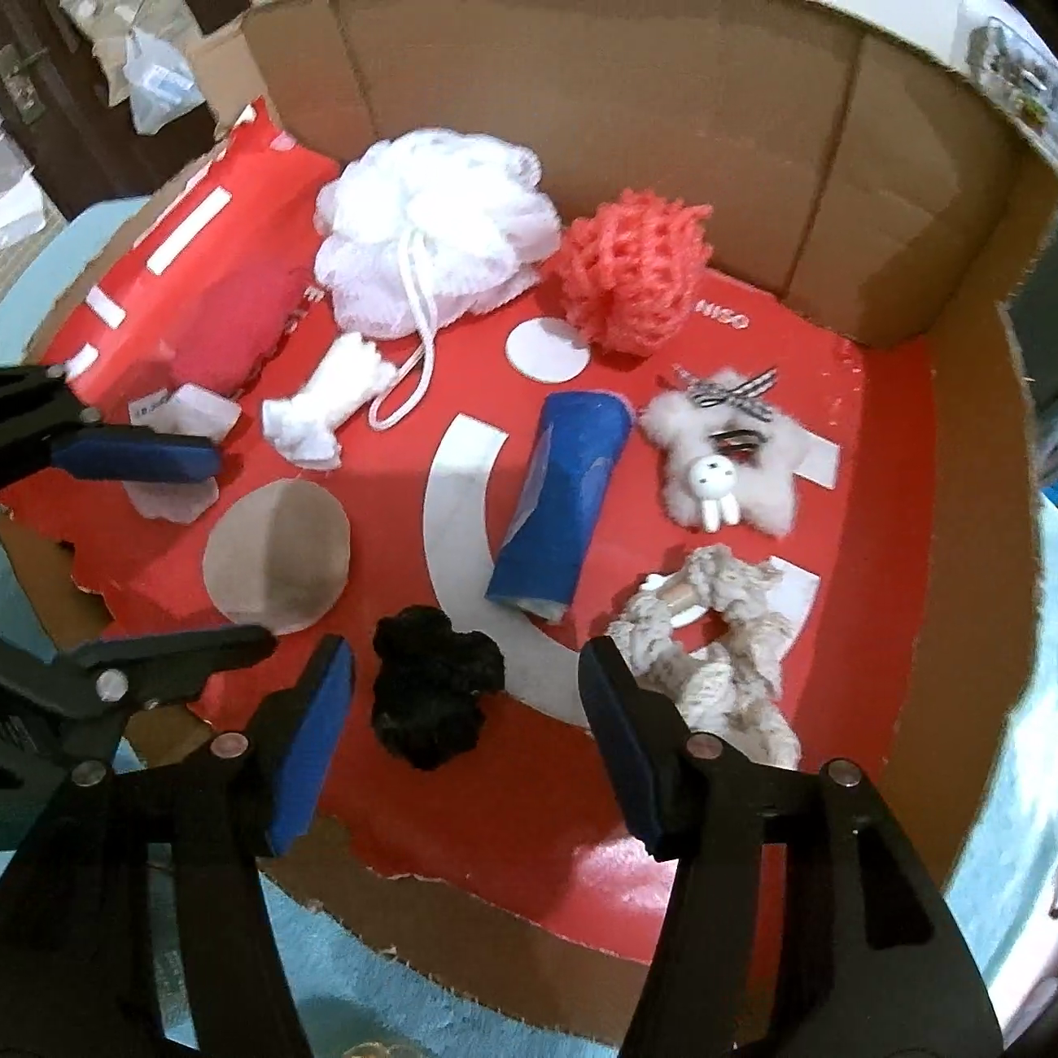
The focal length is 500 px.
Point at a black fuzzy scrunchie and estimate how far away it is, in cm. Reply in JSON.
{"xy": [435, 692], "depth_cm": 11.1}
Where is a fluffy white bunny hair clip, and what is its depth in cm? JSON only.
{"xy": [720, 473], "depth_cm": 13.5}
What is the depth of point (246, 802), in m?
0.07
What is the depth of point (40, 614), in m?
0.13
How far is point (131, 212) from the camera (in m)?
0.34
